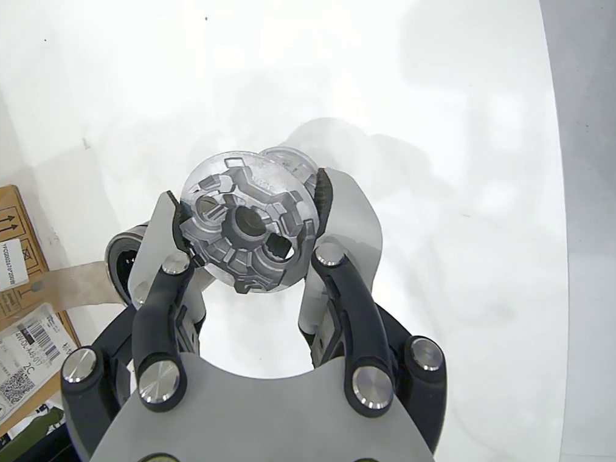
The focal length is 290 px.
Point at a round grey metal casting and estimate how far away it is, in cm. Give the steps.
Location: (248, 230)
Edges: (246, 151), (253, 291)
Apparent size = √((253 - 246)² + (291 - 151)²) = 140 px
Real size ≈ 5.2 cm
Depth = focal length · real size / apparent size = 290 · 5.2 / 140 = 10.8 cm
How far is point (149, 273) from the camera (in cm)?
8.9
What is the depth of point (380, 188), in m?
0.152
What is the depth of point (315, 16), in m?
0.143
